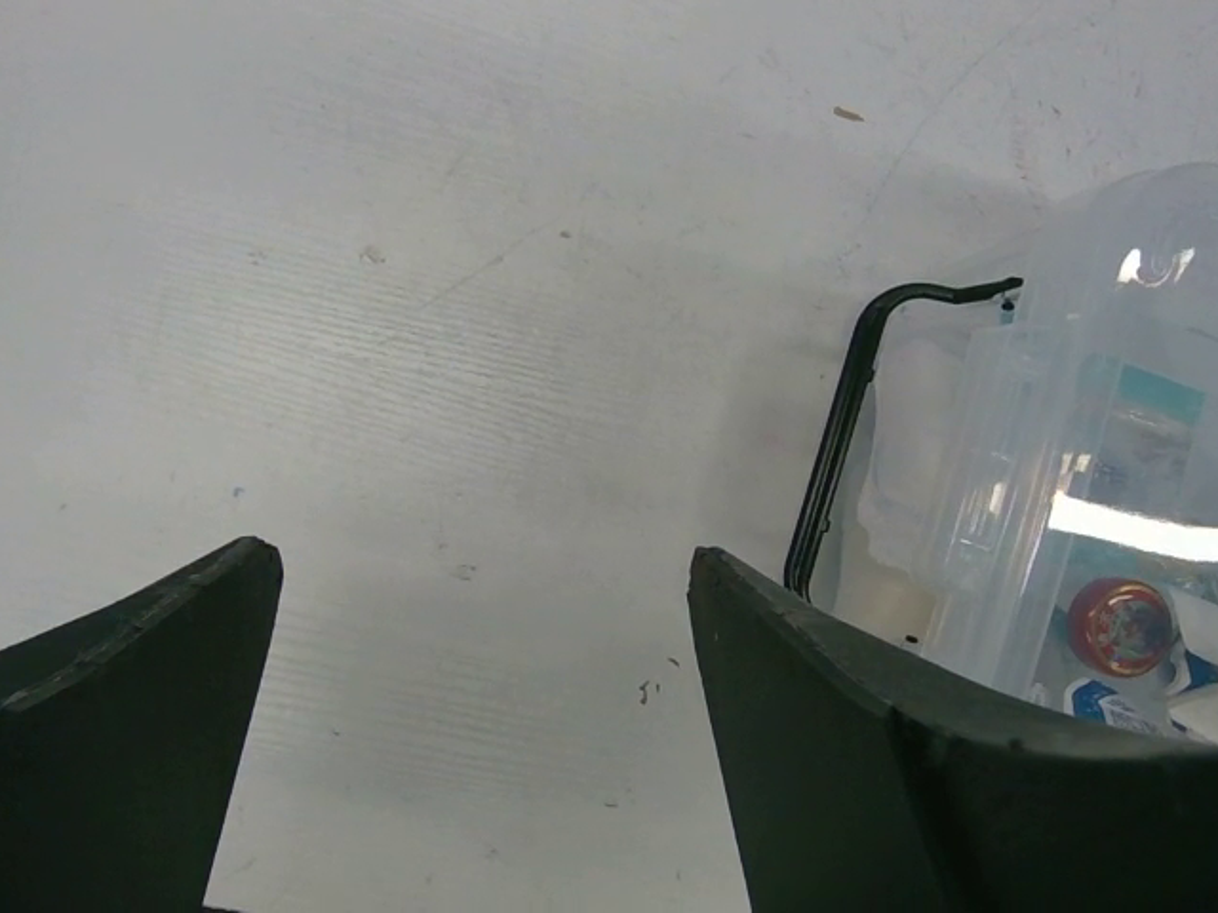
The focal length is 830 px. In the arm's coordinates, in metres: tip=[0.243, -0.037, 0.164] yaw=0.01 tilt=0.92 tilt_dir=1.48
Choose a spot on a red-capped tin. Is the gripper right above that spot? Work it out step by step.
Red-capped tin: at (1119, 617)
Where the gripper would land: (438, 524)
Gap right in the picture ≈ 0.173 m
Gap up in the picture ≈ -0.020 m
Picture right, in the arm's axes = (cos(yaw), sin(yaw)) = (cos(0.01), sin(0.01)) = (1.000, 0.010)
Picture up, in the arm's axes = (-sin(yaw), cos(yaw)) = (-0.010, 1.000)
Move = gap right × picture right + gap up × picture up = 0.173 × (1.000, 0.010) + (-0.020) × (-0.010, 1.000) = (0.173, -0.018) m
Target = tip + move = (0.243, -0.037) + (0.173, -0.018) = (0.416, -0.055) m
Length of the move = √(0.173² + (-0.018)²) = 0.174 m
Lined up (within 0.02 m)? 0.174 ≥ 0.02, so no
